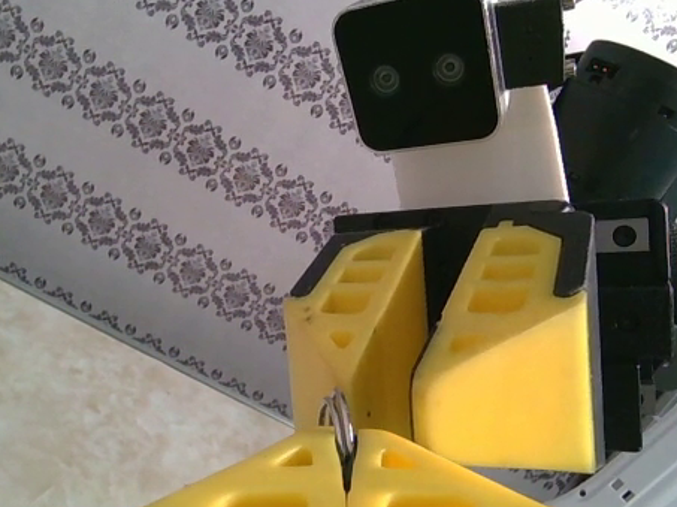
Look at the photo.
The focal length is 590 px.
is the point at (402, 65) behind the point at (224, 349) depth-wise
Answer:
Nope.
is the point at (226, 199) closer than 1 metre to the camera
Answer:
Yep.
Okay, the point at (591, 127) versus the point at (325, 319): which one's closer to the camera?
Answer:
point at (325, 319)
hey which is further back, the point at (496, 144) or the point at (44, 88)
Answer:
point at (44, 88)
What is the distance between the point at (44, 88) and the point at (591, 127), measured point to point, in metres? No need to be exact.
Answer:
0.60
